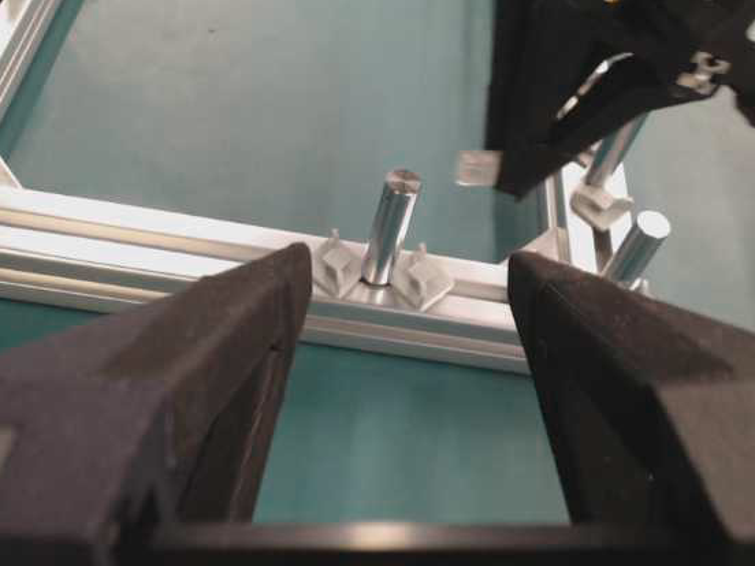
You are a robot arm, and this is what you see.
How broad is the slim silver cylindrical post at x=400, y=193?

0.012 meters

